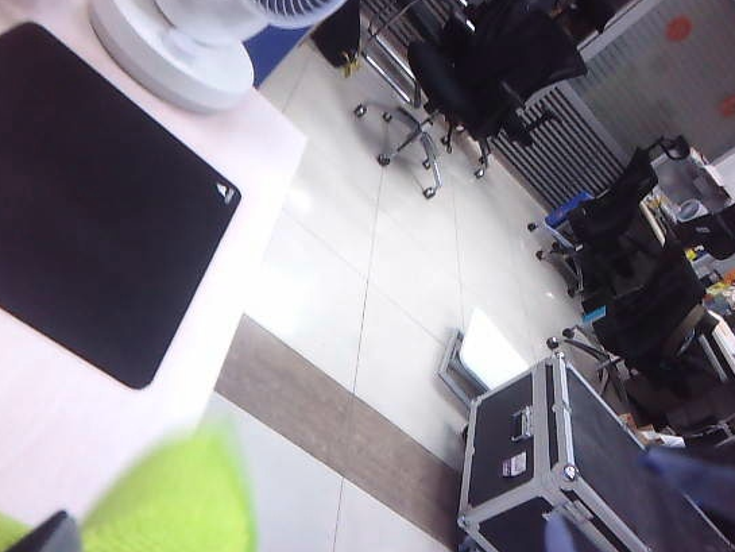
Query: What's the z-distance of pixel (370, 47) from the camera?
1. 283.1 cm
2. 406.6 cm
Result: 2
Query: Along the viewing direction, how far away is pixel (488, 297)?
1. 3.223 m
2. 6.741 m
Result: 1
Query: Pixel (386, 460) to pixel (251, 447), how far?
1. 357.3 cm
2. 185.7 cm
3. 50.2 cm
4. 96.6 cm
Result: 3
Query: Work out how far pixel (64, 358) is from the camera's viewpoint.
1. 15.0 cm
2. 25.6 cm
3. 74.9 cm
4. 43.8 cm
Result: 4
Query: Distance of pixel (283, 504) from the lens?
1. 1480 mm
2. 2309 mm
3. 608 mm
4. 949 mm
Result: 1
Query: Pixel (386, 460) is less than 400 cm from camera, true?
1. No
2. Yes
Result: 2
